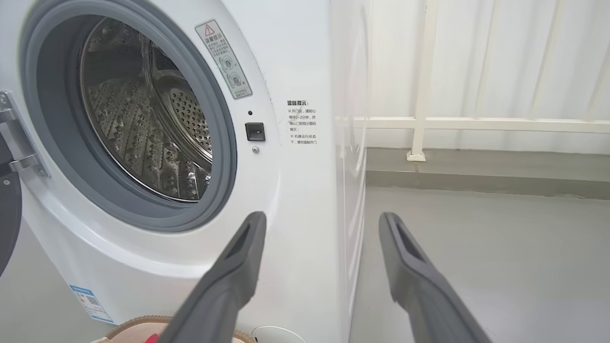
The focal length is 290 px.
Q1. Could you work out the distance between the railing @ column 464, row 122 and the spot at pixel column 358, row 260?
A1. Approximately 622 mm.

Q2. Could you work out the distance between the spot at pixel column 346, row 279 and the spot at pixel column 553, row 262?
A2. Approximately 596 mm.

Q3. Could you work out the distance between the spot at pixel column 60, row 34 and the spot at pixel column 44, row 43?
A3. Approximately 24 mm.

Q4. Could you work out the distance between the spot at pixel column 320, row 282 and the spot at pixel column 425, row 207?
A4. Approximately 633 mm.

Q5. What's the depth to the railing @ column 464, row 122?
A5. Approximately 935 mm.

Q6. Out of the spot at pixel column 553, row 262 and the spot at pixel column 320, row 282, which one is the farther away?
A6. That would be the spot at pixel column 553, row 262.

